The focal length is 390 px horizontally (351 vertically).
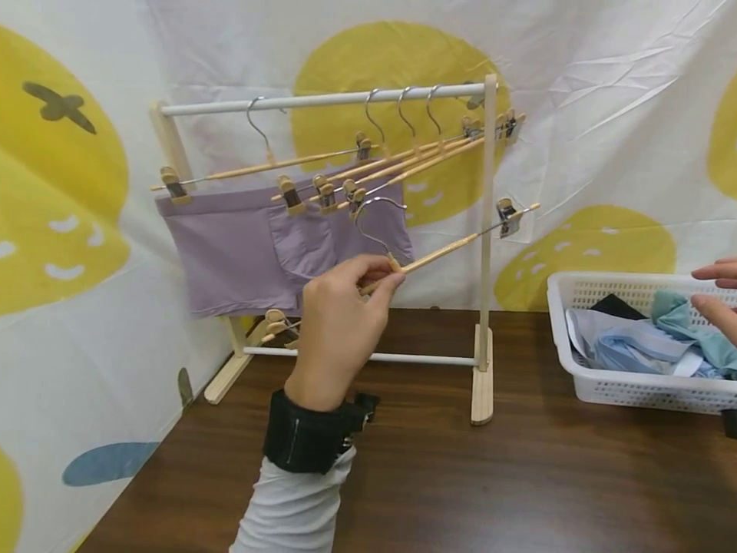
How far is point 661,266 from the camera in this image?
635 millimetres

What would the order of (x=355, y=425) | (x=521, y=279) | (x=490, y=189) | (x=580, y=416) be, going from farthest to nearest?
(x=521, y=279) → (x=490, y=189) → (x=580, y=416) → (x=355, y=425)

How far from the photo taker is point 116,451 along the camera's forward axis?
1.716 ft

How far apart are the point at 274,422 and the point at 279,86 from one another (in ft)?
1.67

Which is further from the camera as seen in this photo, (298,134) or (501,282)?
(501,282)

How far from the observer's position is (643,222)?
596 mm

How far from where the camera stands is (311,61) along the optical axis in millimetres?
541

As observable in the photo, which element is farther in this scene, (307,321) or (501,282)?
(501,282)

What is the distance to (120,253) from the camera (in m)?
0.51

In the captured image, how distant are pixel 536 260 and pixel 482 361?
222 mm

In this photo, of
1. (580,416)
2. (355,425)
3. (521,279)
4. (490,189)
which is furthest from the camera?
(521,279)

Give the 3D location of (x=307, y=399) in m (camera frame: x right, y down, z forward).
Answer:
(-0.047, 0.107, 0.313)

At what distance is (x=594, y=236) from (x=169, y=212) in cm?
64.3

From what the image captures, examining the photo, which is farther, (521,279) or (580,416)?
(521,279)

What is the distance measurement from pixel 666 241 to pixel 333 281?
59.4 centimetres

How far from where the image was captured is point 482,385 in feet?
1.93

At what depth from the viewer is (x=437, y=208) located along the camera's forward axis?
648mm

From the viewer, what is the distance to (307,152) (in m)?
0.62

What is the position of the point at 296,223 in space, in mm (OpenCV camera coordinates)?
(-108, -88, 608)

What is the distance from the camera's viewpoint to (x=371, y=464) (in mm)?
498

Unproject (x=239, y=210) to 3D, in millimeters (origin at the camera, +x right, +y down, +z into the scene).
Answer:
(-178, -101, 568)

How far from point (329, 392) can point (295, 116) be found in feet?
1.53

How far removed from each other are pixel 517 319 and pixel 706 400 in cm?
32.5
